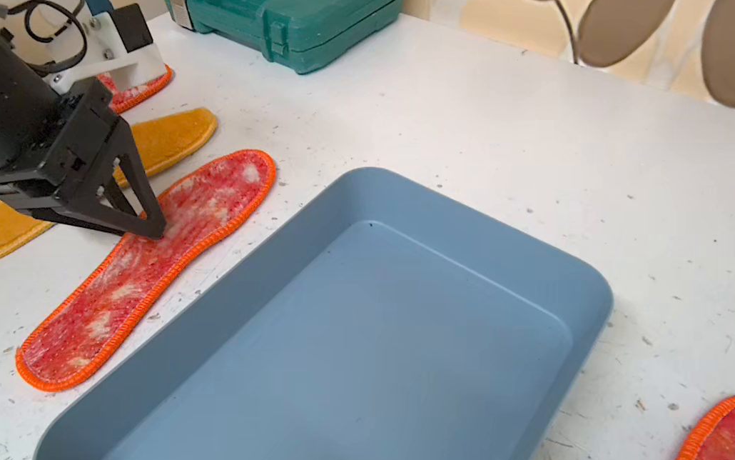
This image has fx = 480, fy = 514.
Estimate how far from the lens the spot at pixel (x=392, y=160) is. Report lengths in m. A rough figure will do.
0.43 m.

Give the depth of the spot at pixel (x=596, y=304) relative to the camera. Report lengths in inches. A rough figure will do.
12 in.

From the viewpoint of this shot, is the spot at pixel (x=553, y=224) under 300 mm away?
No.

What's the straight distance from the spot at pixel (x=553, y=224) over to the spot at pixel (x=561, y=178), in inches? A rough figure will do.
2 in.

